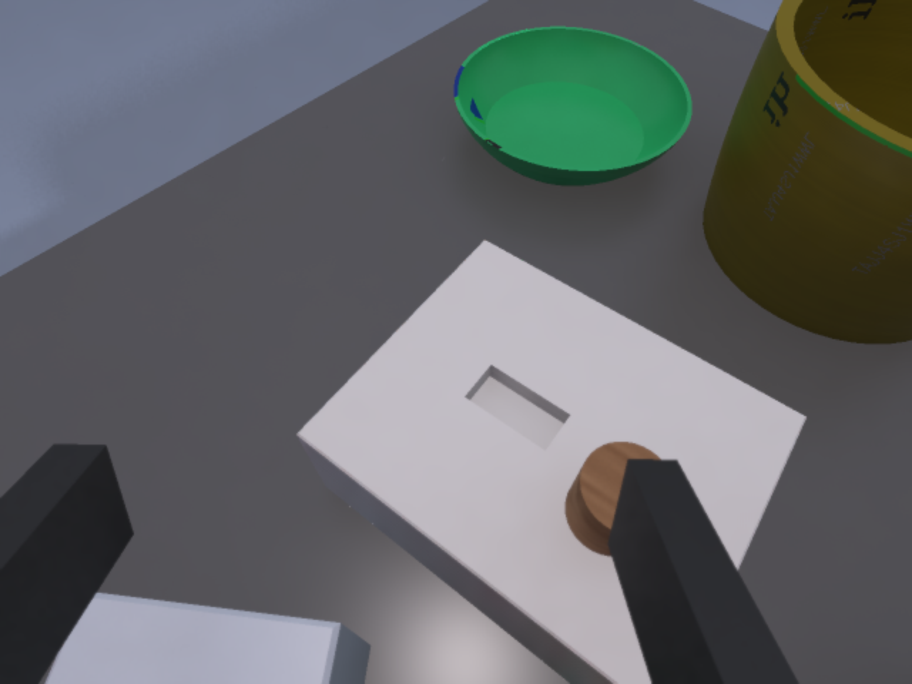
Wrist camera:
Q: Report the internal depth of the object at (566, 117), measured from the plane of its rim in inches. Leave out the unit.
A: 0.7
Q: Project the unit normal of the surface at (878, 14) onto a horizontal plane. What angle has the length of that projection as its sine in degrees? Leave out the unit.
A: 88
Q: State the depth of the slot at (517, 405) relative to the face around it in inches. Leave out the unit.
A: 0.2
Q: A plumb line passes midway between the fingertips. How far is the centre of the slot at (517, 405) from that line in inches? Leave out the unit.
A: 1.6
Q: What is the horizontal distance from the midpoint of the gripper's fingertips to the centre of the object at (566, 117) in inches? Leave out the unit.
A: 7.6
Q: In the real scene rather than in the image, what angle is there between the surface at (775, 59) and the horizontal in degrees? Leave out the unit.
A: 90
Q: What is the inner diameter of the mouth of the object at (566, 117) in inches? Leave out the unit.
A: 3.7
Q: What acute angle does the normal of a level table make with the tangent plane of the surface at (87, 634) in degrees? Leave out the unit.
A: 90
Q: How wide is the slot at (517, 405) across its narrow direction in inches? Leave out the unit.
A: 0.4
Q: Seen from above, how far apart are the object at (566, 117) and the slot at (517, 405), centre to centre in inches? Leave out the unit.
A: 6.1
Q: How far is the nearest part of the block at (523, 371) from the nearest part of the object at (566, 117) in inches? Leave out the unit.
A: 2.2
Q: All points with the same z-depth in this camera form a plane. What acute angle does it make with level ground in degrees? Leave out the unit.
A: 33
